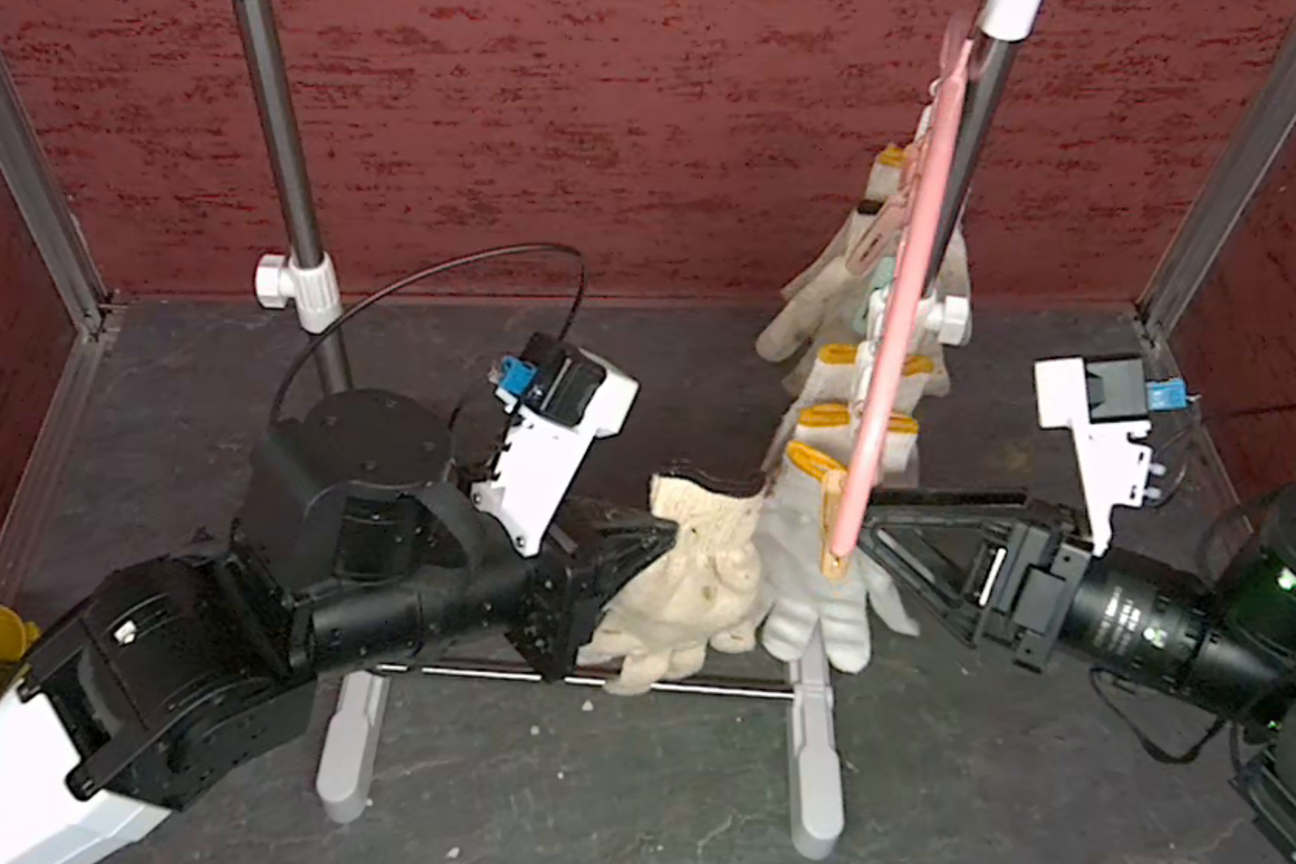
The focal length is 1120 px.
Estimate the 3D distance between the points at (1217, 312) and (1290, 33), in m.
0.293
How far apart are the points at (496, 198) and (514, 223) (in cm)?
3.5
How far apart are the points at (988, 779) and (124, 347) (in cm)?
94.6
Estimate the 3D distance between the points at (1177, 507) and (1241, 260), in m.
0.268
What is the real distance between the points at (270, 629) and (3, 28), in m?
0.812
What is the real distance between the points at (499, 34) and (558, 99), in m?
0.087
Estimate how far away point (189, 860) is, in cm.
85.8
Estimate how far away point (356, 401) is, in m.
0.436
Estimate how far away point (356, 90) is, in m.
1.055
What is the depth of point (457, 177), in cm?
112.6
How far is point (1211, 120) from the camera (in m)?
1.081
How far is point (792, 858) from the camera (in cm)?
85.9
